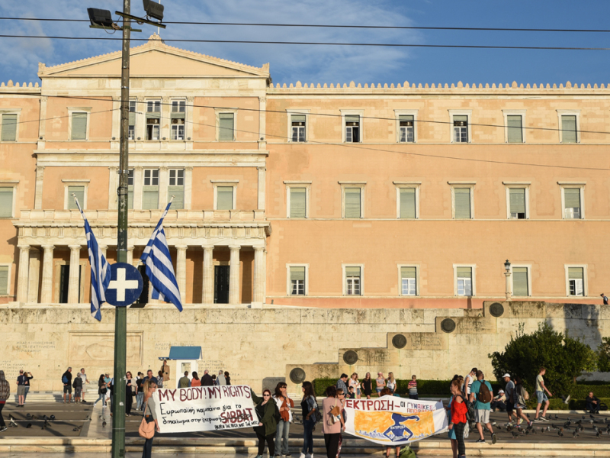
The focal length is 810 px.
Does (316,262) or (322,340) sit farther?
(316,262)

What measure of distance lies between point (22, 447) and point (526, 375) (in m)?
17.2

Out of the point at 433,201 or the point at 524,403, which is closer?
the point at 524,403

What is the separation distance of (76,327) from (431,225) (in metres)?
20.4

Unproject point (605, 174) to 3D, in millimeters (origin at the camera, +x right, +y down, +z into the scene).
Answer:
(16930, -3079, 46153)

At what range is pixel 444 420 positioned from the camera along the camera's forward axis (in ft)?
56.5

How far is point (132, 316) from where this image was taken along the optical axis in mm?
36559

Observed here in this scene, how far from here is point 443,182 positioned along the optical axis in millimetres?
46148

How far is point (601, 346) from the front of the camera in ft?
110

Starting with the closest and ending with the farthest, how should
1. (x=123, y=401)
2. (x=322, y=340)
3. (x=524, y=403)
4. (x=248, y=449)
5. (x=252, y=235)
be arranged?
(x=123, y=401)
(x=248, y=449)
(x=524, y=403)
(x=322, y=340)
(x=252, y=235)

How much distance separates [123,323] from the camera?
14.0 metres

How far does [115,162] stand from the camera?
4484cm

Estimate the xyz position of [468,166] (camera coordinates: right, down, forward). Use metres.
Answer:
(9.32, -3.59, 46.36)

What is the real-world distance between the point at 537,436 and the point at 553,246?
2699 cm

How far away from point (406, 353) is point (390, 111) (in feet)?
59.0

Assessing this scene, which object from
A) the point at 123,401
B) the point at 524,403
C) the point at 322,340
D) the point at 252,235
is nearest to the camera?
the point at 123,401

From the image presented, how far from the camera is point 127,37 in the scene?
49.0 feet

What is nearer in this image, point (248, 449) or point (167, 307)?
point (248, 449)

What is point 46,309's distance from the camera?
1428 inches

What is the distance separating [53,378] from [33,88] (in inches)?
731

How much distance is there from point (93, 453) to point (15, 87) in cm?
3317

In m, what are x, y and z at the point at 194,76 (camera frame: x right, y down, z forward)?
(-6.29, -8.63, 45.53)

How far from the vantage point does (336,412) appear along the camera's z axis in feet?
50.9
